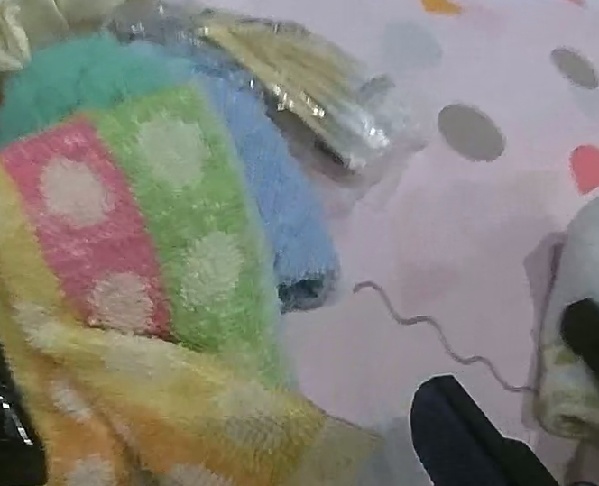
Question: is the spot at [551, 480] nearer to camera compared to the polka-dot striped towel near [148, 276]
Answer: Yes.

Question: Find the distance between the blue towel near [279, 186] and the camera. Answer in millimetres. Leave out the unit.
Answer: 169

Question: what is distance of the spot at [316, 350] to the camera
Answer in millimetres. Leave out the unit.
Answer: 172

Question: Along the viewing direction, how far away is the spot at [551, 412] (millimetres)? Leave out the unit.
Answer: 167

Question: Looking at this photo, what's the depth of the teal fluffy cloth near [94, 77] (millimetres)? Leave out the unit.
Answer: 135

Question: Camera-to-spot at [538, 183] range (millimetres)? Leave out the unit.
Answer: 225

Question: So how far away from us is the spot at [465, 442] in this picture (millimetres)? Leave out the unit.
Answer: 94

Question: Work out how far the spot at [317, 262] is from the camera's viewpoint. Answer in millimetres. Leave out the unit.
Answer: 157

